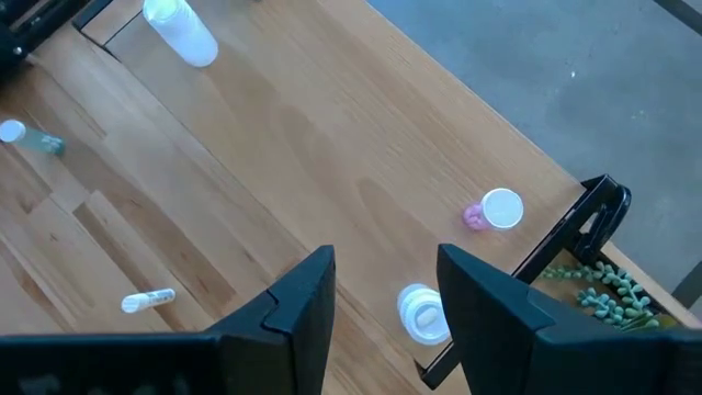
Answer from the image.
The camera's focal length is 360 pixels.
range the white-capped bottle at x=420, y=313 to the white cap at x=499, y=211 = 8.3 centimetres
sensor-to-white-capped bottle at x=420, y=313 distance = 22.6 centimetres
point x=491, y=36–point x=309, y=155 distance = 135.2 centimetres
spatial distance point x=511, y=22 to point x=400, y=216 = 142.1 centimetres
deeper object, point x=423, y=156 vs point x=511, y=22 = point x=511, y=22
range to the white cap at x=499, y=211 = 23.0 centimetres
larger camera distance point x=309, y=155 or point x=647, y=77 = point x=647, y=77
viewer distance to point x=400, y=216 = 29.4 centimetres
